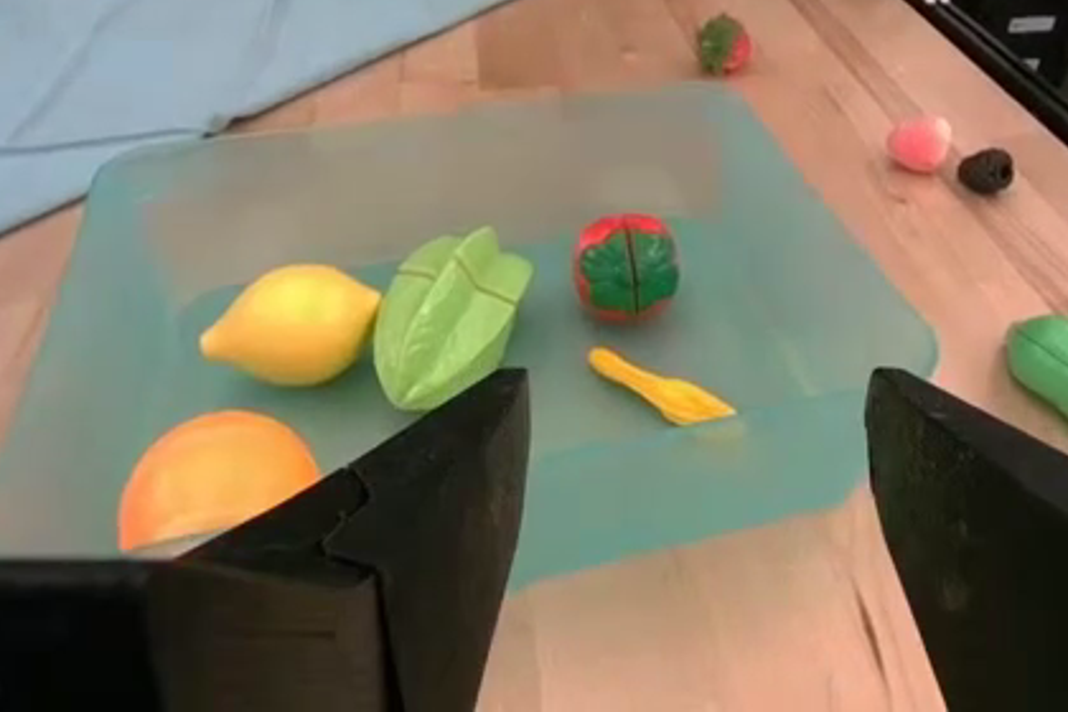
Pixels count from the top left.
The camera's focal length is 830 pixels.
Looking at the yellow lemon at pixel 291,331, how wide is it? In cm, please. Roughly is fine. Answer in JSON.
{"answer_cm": 5}
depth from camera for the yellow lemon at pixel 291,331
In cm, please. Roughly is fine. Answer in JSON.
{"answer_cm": 29}
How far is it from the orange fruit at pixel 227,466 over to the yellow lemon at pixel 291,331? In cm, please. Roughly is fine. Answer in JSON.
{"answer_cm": 8}
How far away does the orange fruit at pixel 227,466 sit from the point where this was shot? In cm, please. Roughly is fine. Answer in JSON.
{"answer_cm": 22}
